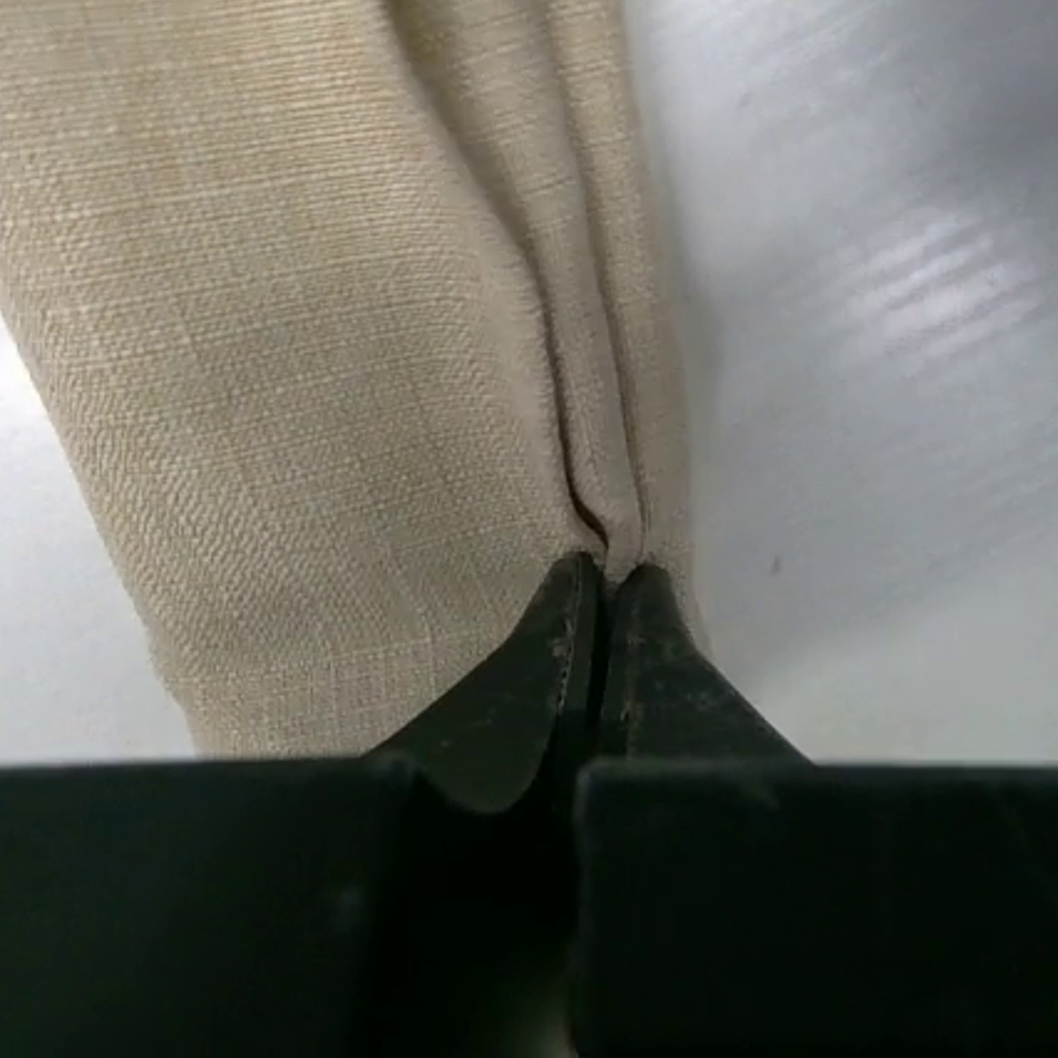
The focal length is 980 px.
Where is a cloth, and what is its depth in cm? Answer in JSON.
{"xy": [279, 132], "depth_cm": 12.8}
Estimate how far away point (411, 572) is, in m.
0.149
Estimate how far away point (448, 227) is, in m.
0.132
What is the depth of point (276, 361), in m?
0.138
